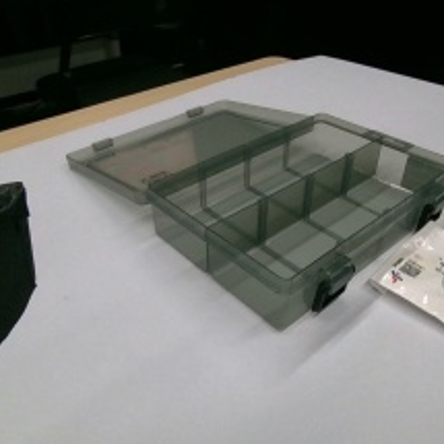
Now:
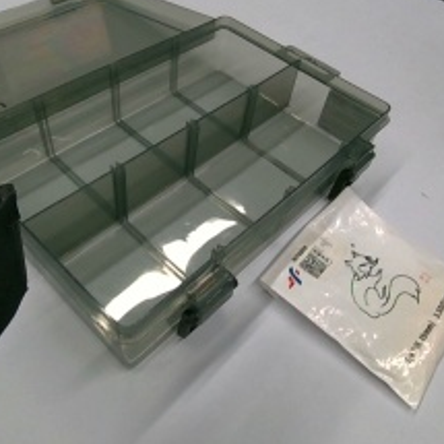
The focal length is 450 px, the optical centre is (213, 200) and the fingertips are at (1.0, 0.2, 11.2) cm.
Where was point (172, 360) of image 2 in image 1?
[310, 328]
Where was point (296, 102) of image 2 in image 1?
[381, 171]
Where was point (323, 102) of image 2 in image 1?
[403, 167]
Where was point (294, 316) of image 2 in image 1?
[399, 304]
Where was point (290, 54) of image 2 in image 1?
[373, 135]
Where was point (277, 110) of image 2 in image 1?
[367, 177]
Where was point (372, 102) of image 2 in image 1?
[442, 160]
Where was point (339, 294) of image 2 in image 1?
[434, 288]
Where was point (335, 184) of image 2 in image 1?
[421, 218]
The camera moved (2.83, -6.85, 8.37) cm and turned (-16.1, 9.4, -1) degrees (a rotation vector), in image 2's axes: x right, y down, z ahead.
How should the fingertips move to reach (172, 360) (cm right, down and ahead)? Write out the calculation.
In image 1: (310, 328)
Lens distortion: small
Without the rotation = (310, 328) rotated by (16.1, -9.4, 1) degrees = (231, 198)
Parallax in y = 198 - 360 = -162 px
Pixels from centre = 198 - 200 = -2 px
Depth = (focal length * move down - pixels from centre * move ahead) / parallax = (450 * (-6.85) - (-2) * 8.37) / (-162) = (-3082.5 - (-16.74)) / (-162) = -3065.76 / (-162) = 18.9 cm
Right of the camera = (x - centre x) * depth / focal length = (172 - 213) * 18.9 / 450 = -1.7 cm
Down from the camera = (y - centre y) * depth / focal length = (360 - 200) * 18.9 / 450 = 6.7 cm
Offset = (right, down, depth) - fingertips = (-1.7, 6.7, 18.9) - (1.0, 0.2, 11.2) = (-2.7, 6.5, 7.7) cm
Between the fingers? no
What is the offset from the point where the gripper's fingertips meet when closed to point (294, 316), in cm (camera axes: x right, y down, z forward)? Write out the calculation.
In image 1: (399, 304)
Lens distortion: small
Without the rotation = (399, 304) rotated by (16.1, -9.4, 1) degrees = (313, 176)
Parallax in y = 176 - 316 = -140 px
Pixels from centre = 176 - 200 = -24 px
Depth = (focal length * move down - pixels from centre * move ahead) / parallax = (450 * (-6.85) - (-24) * 8.37) / (-140) = (-3082.5 - (-200.88)) / (-140) = -2881.62 / (-140) = 20.6 cm
Right of the camera = (x - centre x) * depth / focal length = (294 - 213) * 20.6 / 450 = 3.7 cm
Down from the camera = (y - centre y) * depth / focal length = (316 - 200) * 20.6 / 450 = 5.3 cm
Offset = (right, down, depth) - fingertips = (3.7, 5.3, 20.6) - (1.0, 0.2, 11.2) = (2.7, 5.1, 9.4) cm
Between the fingers? no
